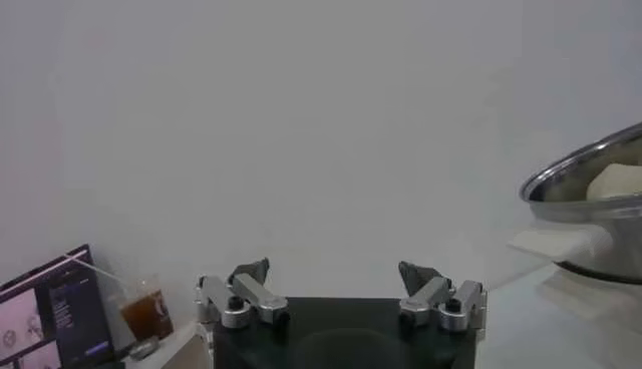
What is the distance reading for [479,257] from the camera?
0.653 metres

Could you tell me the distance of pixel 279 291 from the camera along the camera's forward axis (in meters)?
0.693

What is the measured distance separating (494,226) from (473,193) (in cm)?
7.6

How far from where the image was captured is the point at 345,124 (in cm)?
66.4

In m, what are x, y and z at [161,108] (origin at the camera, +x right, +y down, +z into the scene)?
(-0.345, -0.164, 0.700)

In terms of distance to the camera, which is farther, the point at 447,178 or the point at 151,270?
the point at 151,270

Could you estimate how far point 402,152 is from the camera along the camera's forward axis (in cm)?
65.5

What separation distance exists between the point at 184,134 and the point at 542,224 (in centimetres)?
65.0

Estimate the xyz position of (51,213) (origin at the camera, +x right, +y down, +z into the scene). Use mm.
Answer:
(-608, 61, 733)

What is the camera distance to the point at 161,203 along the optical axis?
0.709 m

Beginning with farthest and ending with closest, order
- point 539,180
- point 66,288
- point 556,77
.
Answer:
point 66,288 > point 556,77 > point 539,180

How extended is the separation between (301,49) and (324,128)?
0.167 metres

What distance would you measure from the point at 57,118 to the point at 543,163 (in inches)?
40.24

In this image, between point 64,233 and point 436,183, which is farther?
point 64,233

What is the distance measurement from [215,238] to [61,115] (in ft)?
1.441

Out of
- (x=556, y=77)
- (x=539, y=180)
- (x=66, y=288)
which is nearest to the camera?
(x=539, y=180)

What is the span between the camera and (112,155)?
2.347 feet

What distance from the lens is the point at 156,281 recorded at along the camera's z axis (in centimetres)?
69.1

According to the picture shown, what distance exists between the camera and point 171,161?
0.703 meters

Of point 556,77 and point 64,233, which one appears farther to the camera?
point 64,233

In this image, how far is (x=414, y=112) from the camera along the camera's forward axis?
649 millimetres

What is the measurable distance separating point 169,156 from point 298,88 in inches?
12.29

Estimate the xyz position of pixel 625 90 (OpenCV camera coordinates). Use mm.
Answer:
(556, -174, 599)
